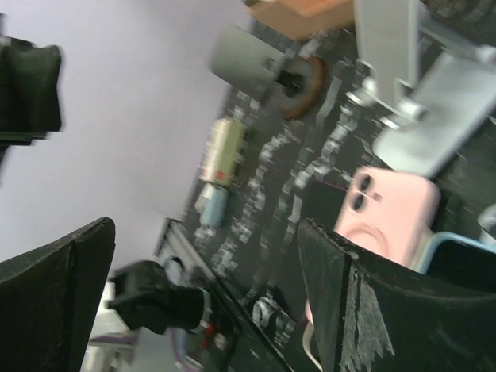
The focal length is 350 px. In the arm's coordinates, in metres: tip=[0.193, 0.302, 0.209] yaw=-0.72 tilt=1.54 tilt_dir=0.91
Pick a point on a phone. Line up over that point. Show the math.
Phone: at (391, 201)
Spot straight below the gripper: (465, 295)
Error right in the image ~ -0.013 m
Error up in the image ~ 0.075 m
Image right, in the arm's axes = (cos(yaw), sin(yaw)) = (cos(-0.72), sin(-0.72)) = (0.752, -0.659)
Image up, in the arm's axes = (-sin(yaw), cos(yaw)) = (0.659, 0.752)
Move = error right * image right + error up * image up = -0.013 * (0.752, -0.659) + 0.075 * (0.659, 0.752) = (0.040, 0.065) m
New position = tip + move = (0.193, 0.302) + (0.040, 0.065) = (0.233, 0.367) m
Distance to move = sqrt(0.040**2 + 0.065**2) = 0.076 m
Lined up before the move (within 0.02 m)? 0.076 >= 0.02, so no
